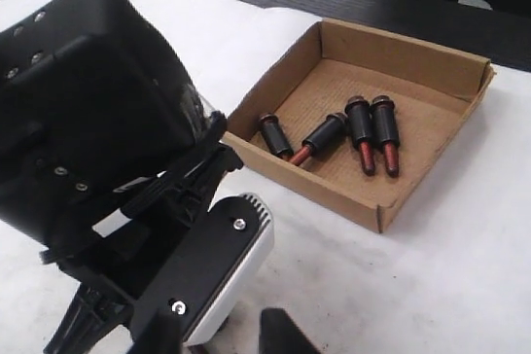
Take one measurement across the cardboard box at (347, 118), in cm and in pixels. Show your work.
True size: about 15.9 cm
Endpoints: (295, 190), (407, 38)
Size in the image = sqrt((407 - 295)^2 + (190 - 38)^2) = 189 px
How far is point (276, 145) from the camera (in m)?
0.41
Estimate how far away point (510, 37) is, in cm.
42.2
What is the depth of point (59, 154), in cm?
19.2
